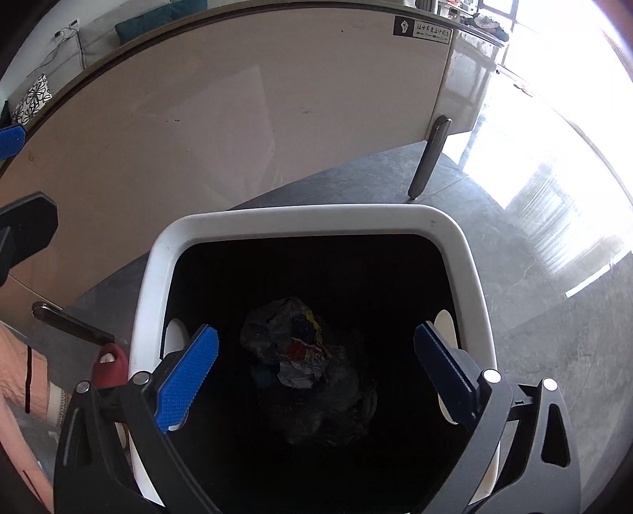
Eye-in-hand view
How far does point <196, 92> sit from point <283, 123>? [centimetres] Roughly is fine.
10cm
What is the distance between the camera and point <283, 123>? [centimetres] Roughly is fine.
23cm
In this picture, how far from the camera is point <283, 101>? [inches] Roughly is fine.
8in
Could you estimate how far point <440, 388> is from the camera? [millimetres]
76mm
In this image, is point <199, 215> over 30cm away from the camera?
no
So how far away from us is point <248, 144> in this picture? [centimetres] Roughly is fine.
23cm
